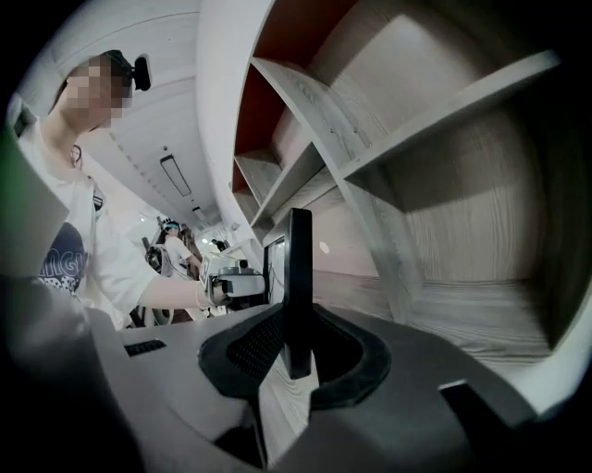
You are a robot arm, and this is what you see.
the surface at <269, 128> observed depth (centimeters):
36
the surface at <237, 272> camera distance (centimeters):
27
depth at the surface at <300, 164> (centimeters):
25
